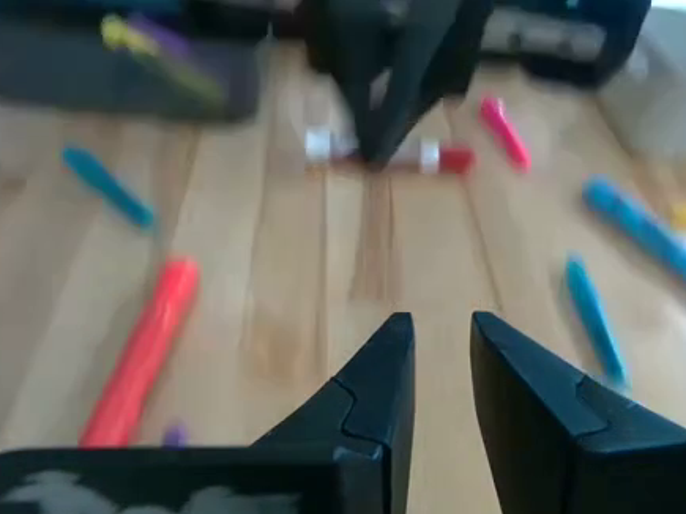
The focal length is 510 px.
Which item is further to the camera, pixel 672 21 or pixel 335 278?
pixel 672 21

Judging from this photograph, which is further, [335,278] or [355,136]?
[335,278]

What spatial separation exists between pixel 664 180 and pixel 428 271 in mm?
235

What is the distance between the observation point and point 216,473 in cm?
3.6

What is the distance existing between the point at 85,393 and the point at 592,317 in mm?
263

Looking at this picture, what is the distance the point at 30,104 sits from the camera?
14.35 inches

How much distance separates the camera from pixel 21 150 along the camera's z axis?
34.5 centimetres

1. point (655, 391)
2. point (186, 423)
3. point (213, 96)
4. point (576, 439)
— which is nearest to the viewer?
point (576, 439)

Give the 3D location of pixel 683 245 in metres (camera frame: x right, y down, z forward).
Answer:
(0.227, -0.008, 0.317)

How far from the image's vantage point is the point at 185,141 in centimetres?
36.6

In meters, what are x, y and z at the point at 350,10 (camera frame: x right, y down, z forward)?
(0.003, -0.088, 0.182)

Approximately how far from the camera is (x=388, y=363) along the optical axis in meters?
0.079

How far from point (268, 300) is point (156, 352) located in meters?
0.062

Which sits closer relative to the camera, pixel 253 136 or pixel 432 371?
pixel 432 371

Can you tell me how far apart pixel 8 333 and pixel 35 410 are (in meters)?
0.046

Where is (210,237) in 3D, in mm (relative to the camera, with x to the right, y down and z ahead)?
(-76, -12, 311)

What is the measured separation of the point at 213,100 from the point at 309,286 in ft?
0.500

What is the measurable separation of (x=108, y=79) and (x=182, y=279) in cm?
15.7

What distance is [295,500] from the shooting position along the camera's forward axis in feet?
0.120

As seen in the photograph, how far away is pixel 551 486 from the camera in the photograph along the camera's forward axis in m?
0.065

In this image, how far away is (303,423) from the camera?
0.063 m

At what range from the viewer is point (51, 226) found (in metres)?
0.306

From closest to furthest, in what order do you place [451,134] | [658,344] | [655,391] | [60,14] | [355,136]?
[355,136] → [655,391] → [658,344] → [451,134] → [60,14]
